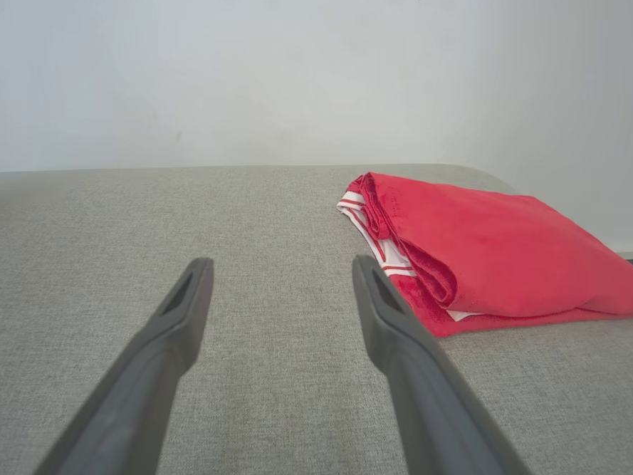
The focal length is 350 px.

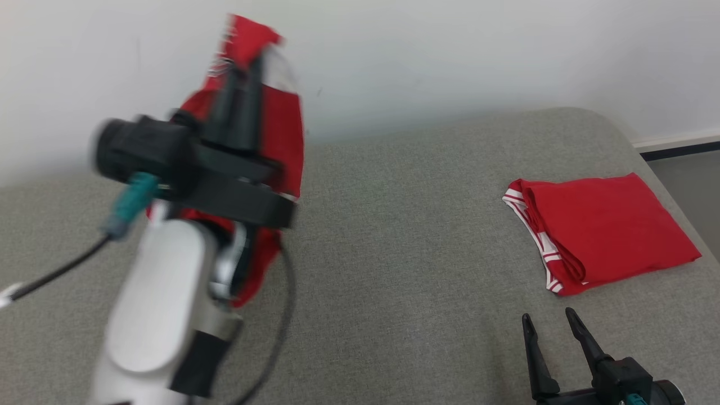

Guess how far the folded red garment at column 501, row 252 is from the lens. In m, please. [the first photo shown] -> 0.264 m
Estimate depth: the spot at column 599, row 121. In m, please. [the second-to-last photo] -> 0.663 m
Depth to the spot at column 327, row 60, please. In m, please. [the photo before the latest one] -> 0.565 m
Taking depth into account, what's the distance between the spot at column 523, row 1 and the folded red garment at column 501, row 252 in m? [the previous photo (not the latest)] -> 0.504 m
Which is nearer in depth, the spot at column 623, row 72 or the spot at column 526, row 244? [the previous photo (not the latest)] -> the spot at column 526, row 244
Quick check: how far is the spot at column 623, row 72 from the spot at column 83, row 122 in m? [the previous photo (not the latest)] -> 0.921 m
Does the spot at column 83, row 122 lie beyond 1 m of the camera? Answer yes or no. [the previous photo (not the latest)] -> no
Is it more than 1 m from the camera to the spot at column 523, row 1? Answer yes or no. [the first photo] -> no
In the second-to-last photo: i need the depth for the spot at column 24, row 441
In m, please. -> 0.155 m
